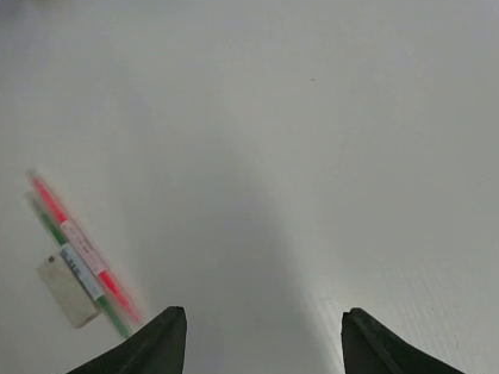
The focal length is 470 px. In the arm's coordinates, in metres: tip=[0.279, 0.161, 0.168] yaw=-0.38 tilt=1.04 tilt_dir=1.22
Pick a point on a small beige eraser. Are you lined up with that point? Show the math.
Small beige eraser: pixel (54, 272)
Going straight down, the gripper lands at: (279, 332)
Error right in the picture ≈ -0.163 m
Error up in the picture ≈ 0.044 m
Picture right, in the arm's axes = (cos(yaw), sin(yaw)) = (cos(-0.38), sin(-0.38)) = (0.929, -0.371)
Picture up, in the arm's axes = (-sin(yaw), cos(yaw)) = (0.371, 0.929)
Move = error right × picture right + error up × picture up = -0.163 × (0.929, -0.371) + 0.044 × (0.371, 0.929) = (-0.135, 0.101) m
Target = tip + move = (0.279, 0.161) + (-0.135, 0.101) = (0.144, 0.262) m
Length of the move = √((-0.135)² + 0.101²) = 0.169 m
Lined up (within 0.02 m)? 0.169 ≥ 0.02, so no
